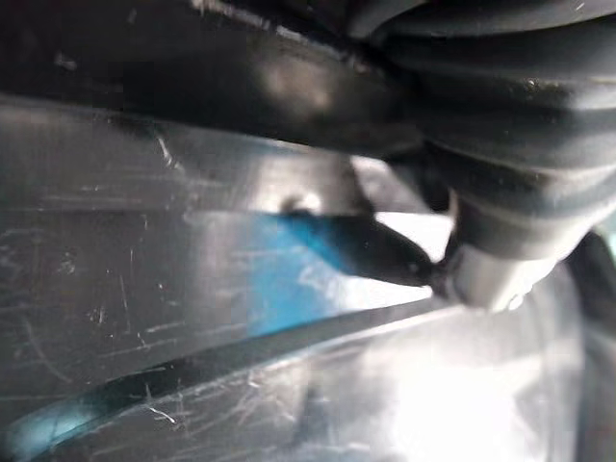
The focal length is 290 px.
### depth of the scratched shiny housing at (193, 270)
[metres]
0.072 m

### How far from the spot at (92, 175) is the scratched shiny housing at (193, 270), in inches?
1.1 in

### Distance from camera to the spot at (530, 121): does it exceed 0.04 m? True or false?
True

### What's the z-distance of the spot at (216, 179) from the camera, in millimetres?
75 mm

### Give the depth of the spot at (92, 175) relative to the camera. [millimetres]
61 mm

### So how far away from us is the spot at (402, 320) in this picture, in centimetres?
10.0 cm

